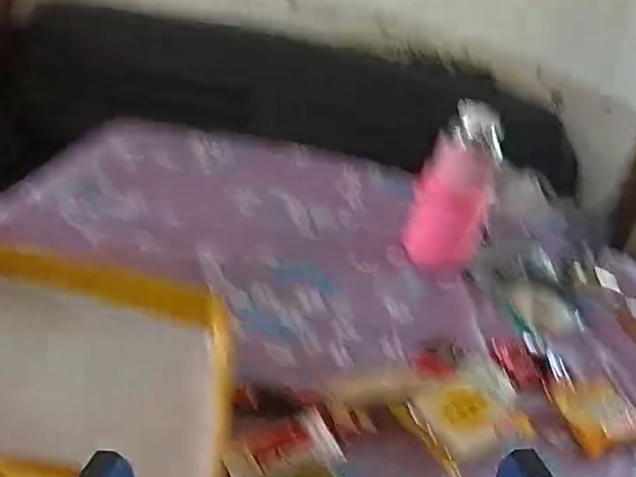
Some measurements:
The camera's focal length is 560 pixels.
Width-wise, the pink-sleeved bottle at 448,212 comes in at 0.086 m.
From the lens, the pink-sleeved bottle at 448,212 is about 0.592 m away.
